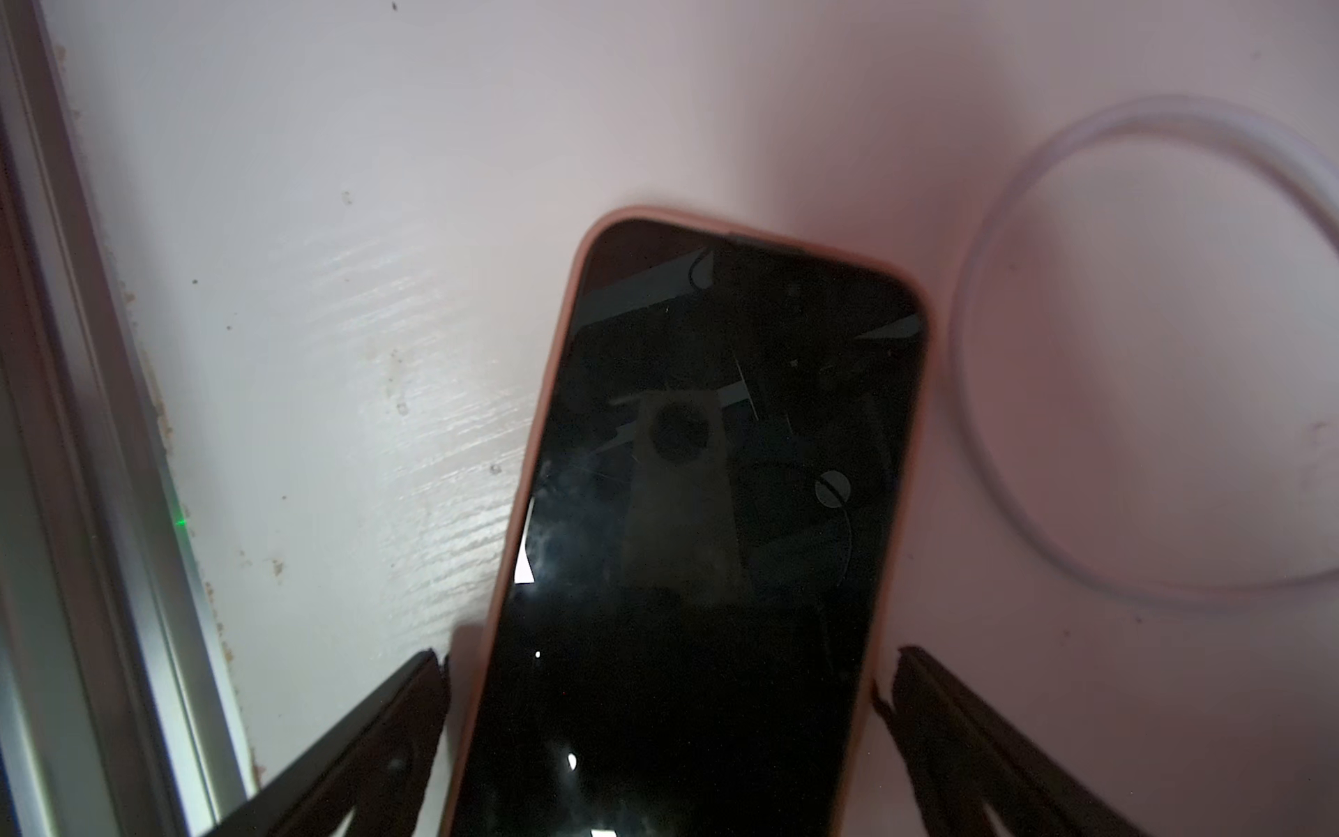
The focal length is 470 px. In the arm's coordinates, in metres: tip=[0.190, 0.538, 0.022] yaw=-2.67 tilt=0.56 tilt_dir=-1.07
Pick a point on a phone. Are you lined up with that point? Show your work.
Phone: pixel (671, 695)
Going straight down, the gripper lands at: (663, 677)
Error right in the image ~ 0.002 m
Error up in the image ~ -0.001 m
Image right, in the arm's axes = (cos(yaw), sin(yaw)) = (cos(-2.67), sin(-2.67)) = (-0.891, -0.454)
Image up, in the arm's axes = (-sin(yaw), cos(yaw)) = (0.454, -0.891)
Move = error right * image right + error up * image up = 0.002 * (-0.891, -0.454) + (-0.001) * (0.454, -0.891) = (-0.002, 0.000) m
New position = tip + move = (0.190, 0.538) + (-0.002, 0.000) = (0.188, 0.538) m
Length of the move = sqrt((-0.002)**2 + 0.000**2) = 0.002 m
Lined up (within 0.02 m)? 0.002 < 0.02, so yes
